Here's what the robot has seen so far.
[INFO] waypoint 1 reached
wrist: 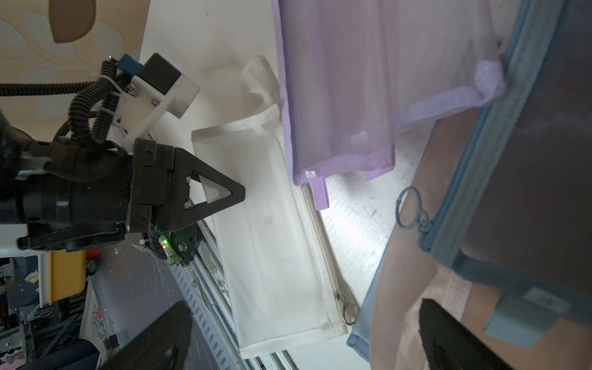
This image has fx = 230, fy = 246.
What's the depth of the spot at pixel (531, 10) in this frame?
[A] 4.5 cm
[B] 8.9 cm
[B] 8.9 cm

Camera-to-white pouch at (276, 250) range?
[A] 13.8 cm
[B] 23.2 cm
[B] 23.2 cm

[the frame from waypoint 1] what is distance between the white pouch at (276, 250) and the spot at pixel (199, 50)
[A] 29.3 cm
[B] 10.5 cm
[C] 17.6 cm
[A] 29.3 cm

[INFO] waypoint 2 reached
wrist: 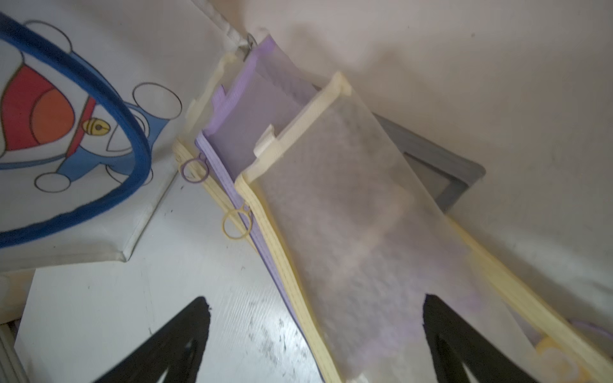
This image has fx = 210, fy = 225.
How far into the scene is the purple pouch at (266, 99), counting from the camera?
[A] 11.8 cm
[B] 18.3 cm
[B] 18.3 cm

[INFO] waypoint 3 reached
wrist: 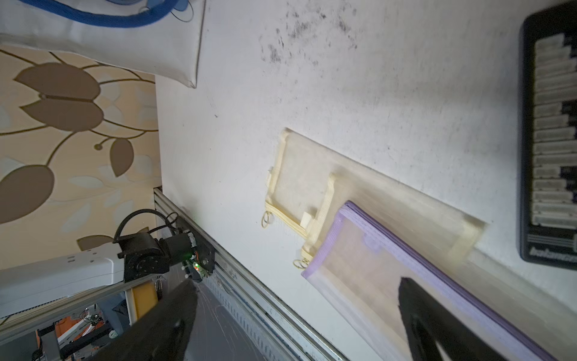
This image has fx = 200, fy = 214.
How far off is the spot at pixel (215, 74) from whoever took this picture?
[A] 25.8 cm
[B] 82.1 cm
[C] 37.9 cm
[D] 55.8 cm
[C] 37.9 cm

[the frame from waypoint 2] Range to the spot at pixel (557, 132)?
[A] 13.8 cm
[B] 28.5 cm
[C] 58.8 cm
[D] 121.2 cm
[A] 13.8 cm

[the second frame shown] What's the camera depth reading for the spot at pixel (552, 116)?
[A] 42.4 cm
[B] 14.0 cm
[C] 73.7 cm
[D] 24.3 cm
[B] 14.0 cm

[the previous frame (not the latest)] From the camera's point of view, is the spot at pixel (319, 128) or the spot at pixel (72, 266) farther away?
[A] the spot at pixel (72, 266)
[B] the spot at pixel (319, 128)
[A] the spot at pixel (72, 266)

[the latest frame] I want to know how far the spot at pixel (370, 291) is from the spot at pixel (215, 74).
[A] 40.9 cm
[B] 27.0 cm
[A] 40.9 cm

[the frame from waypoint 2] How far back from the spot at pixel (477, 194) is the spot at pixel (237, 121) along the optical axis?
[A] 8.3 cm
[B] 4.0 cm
[B] 4.0 cm

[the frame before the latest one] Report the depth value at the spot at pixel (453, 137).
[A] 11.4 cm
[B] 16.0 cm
[B] 16.0 cm

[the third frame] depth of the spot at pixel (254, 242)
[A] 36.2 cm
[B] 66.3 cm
[A] 36.2 cm

